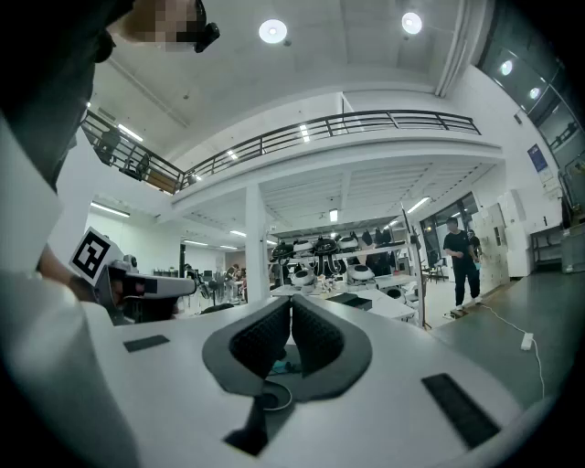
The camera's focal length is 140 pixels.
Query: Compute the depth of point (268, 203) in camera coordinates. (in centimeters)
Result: 330.2
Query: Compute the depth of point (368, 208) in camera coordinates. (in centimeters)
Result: 374.2
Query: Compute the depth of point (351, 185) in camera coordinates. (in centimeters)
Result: 270.2
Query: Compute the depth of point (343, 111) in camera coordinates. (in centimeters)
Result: 305.3
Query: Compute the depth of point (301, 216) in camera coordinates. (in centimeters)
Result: 422.6
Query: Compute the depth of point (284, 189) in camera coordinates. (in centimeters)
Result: 274.9
